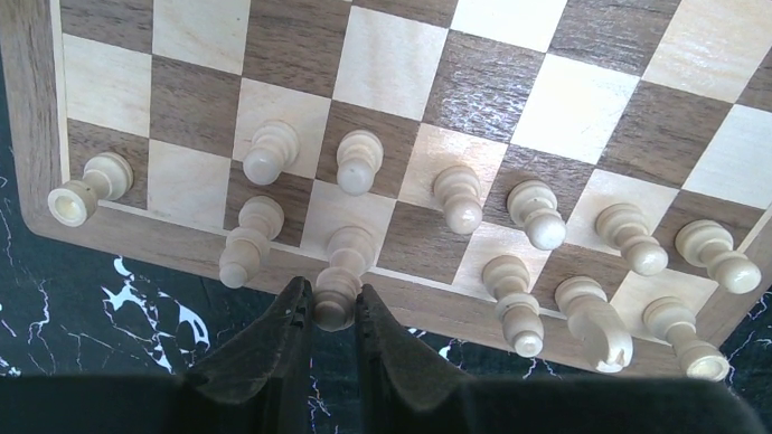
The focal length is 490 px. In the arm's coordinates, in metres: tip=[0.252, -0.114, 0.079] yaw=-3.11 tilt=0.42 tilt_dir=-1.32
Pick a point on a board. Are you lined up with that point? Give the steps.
Board: at (535, 107)
Where the gripper would land: (340, 254)
Offset right in the picture: about 0.061 m
Offset up in the picture: about 0.050 m
Picture right, in the arm's axes = (cos(yaw), sin(yaw)) = (cos(-3.11), sin(-3.11)) = (-1.000, -0.032)
Picture up, in the arm's axes = (-sin(yaw), cos(yaw)) = (0.032, -1.000)
Move = offset right * picture right + offset up * picture up = 0.061 * (-1.000, -0.032) + 0.050 * (0.032, -1.000) = (-0.059, -0.052) m
Target = tip + move = (0.252, -0.114) + (-0.059, -0.052) = (0.193, -0.166) m
Length of the move = sqrt((-0.059)^2 + (-0.052)^2) = 0.079 m
Lined up (within 0.02 m)? 0.079 >= 0.02, so no
